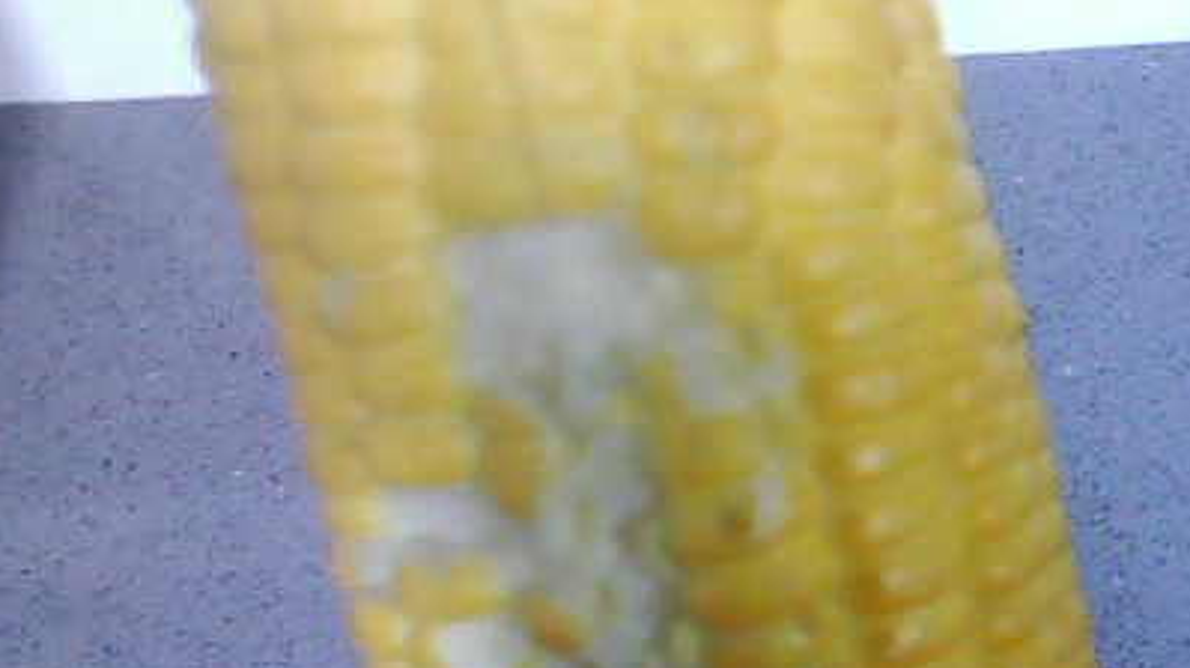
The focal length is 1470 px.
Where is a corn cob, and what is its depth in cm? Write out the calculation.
Position in the image: (648, 320)
Endpoints: (351, 619), (1044, 439)
Apparent size = sqrt((1044 - 351)**2 + (619 - 439)**2) = 716 px
Real size ~ 4.5 cm
Depth = focal length * real size / apparent size = 1470 * 4.5 / 716 = 9.2 cm
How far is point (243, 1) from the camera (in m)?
0.084
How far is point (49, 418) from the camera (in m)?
0.507
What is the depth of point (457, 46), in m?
0.082
